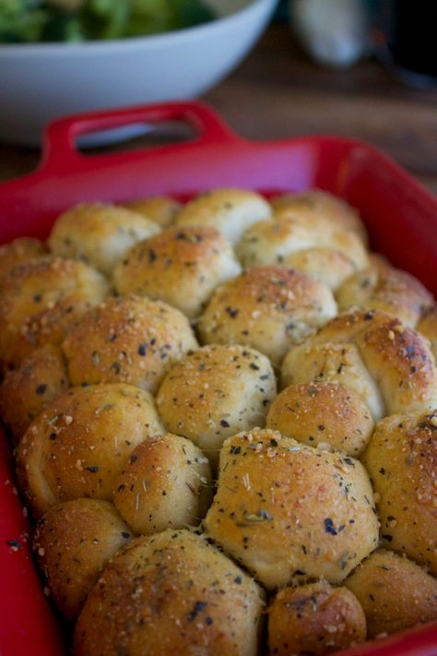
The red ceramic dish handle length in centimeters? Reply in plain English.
At its longest, the red ceramic dish handle measures roughly 9.3 centimetres.
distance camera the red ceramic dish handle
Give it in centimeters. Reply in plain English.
The camera depth at the red ceramic dish handle is 60.6 centimetres.
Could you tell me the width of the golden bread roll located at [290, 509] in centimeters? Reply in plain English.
To fit around the golden bread roll located at [290, 509], the fingers should spread 6.0 centimetres.
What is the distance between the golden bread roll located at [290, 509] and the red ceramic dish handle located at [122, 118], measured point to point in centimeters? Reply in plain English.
The direct distance between the golden bread roll located at [290, 509] and the red ceramic dish handle located at [122, 118] works out to 28.2 centimetres.
